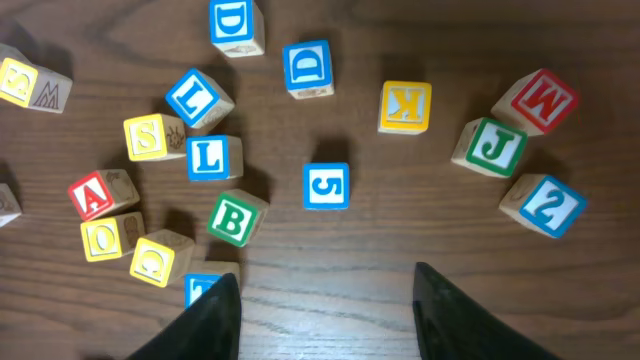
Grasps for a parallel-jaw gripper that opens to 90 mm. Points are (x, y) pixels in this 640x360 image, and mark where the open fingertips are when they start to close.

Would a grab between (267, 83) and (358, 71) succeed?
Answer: Yes

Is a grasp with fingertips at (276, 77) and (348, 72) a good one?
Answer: Yes

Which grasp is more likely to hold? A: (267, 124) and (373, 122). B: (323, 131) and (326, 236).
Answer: B

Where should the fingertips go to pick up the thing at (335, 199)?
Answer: [[293, 184], [365, 184]]

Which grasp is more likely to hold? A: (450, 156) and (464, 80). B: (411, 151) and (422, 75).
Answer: B

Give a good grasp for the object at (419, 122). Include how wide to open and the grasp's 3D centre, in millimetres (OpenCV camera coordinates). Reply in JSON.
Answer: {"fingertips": [[363, 109], [439, 112]], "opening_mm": 52, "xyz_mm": [59, -47, 229]}

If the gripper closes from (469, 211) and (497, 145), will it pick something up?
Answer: No

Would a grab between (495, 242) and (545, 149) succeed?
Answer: Yes

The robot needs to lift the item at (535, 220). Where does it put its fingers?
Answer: [[507, 236], [552, 166]]

